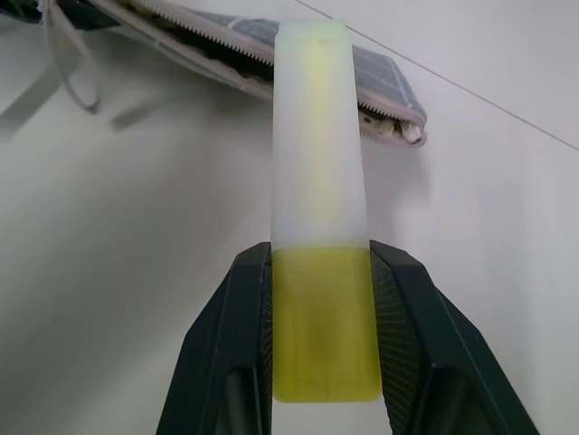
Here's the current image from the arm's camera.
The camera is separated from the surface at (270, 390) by 2.8 in.
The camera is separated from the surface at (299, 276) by 3.4 in.
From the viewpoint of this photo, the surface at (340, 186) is 3.8 in away.
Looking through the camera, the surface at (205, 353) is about 2.4 in away.
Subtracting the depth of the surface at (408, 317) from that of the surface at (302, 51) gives 2.0 in.
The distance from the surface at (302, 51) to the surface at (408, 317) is 3.5 in.
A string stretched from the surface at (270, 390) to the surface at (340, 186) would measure 2.1 in.
